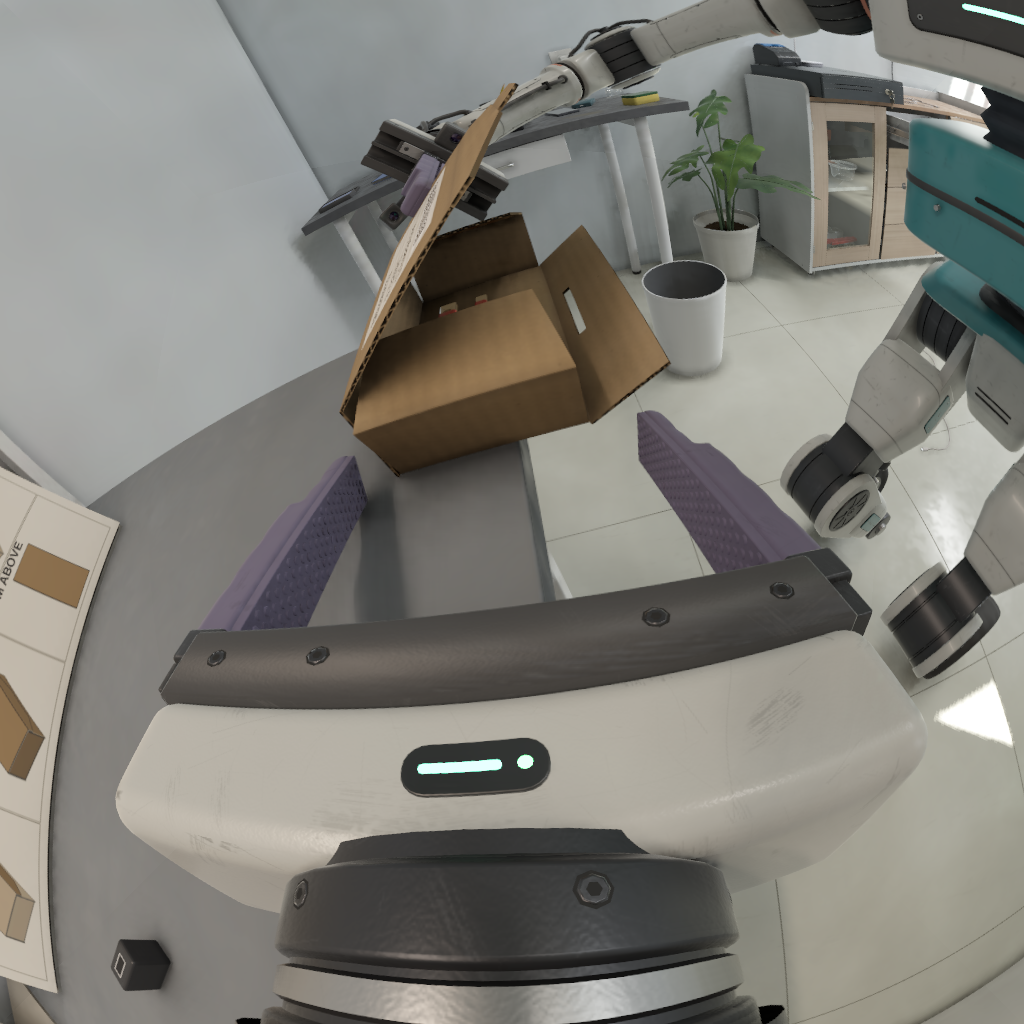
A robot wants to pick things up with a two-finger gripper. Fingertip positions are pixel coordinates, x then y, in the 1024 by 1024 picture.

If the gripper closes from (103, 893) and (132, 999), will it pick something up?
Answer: No

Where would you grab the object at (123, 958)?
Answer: [[138, 906], [176, 1023]]

